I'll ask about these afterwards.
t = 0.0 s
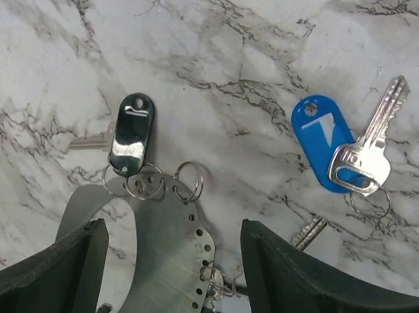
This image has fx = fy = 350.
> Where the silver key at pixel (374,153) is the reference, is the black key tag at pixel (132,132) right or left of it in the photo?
left
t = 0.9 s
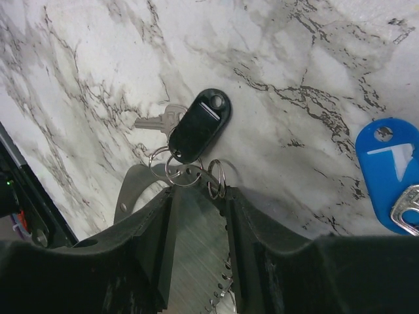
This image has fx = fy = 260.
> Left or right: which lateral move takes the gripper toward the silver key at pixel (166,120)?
left
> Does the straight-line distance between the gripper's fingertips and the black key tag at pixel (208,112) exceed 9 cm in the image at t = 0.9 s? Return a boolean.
false
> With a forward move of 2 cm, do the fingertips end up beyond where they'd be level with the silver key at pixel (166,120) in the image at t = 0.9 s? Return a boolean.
false
